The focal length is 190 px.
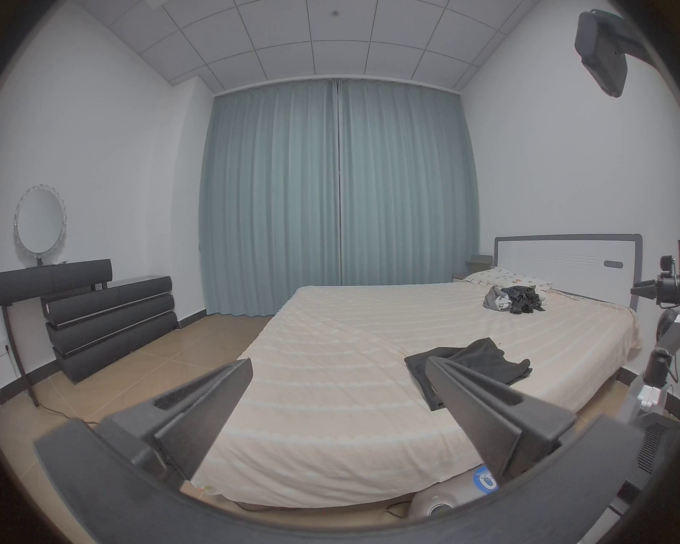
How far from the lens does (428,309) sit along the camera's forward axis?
958 mm

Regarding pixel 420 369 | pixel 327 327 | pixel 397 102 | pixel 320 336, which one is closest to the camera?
pixel 420 369

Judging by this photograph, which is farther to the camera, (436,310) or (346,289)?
(346,289)

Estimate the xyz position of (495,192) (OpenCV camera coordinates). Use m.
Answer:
(1.695, -0.853, 1.615)

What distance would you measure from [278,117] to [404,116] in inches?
58.71

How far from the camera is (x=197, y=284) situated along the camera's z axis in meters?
1.872

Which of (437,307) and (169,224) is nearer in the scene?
(437,307)

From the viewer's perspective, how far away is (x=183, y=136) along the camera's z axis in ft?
4.537

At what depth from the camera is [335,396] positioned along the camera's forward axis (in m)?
0.370

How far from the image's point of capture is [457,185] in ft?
6.211

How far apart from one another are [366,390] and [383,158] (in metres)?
2.134

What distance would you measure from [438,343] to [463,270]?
191.7cm

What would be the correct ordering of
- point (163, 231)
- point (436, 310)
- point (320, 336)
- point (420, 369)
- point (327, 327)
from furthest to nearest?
point (163, 231) → point (436, 310) → point (327, 327) → point (320, 336) → point (420, 369)

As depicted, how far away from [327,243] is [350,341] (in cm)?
142.7

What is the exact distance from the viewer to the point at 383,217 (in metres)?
1.931

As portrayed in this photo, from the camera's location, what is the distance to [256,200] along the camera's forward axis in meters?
1.878

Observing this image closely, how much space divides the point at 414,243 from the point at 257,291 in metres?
1.788

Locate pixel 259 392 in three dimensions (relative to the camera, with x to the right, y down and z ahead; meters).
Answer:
(-0.179, 0.272, 0.365)

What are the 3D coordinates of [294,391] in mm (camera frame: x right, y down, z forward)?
(-103, 272, 385)

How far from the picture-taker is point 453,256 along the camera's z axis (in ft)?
6.683

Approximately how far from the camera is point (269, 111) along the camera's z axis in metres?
1.748

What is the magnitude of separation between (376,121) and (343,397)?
2484mm

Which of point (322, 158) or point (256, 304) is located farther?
point (256, 304)
